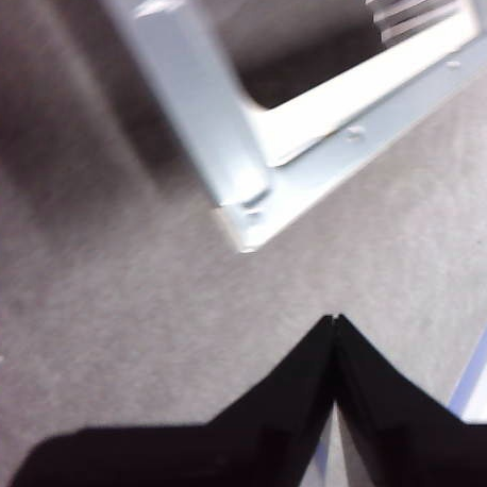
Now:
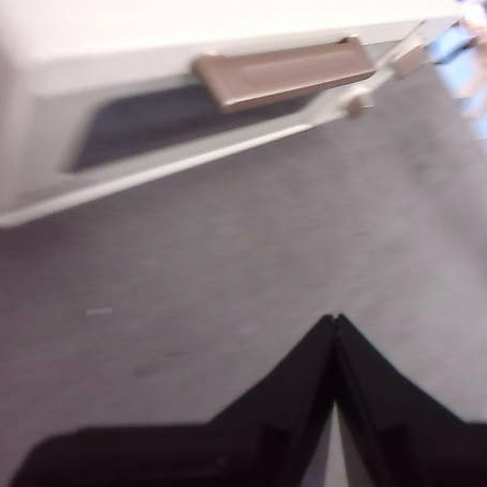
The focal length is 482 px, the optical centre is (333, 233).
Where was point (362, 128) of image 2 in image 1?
out of view
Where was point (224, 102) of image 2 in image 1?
out of view
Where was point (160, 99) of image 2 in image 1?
out of view
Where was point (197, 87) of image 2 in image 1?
out of view
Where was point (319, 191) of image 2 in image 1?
out of view
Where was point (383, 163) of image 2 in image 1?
out of view
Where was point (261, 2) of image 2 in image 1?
out of view
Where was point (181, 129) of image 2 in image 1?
out of view
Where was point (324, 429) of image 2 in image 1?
on the gripper
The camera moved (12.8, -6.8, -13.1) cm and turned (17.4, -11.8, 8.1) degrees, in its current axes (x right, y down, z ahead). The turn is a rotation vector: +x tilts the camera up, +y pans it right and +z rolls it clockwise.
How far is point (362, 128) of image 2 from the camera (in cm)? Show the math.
Match in image 1: out of view, so can't triangulate
Depth: about 60.7 cm
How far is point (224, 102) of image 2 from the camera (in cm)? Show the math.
Match in image 1: out of view, so can't triangulate
Depth: about 23.7 cm
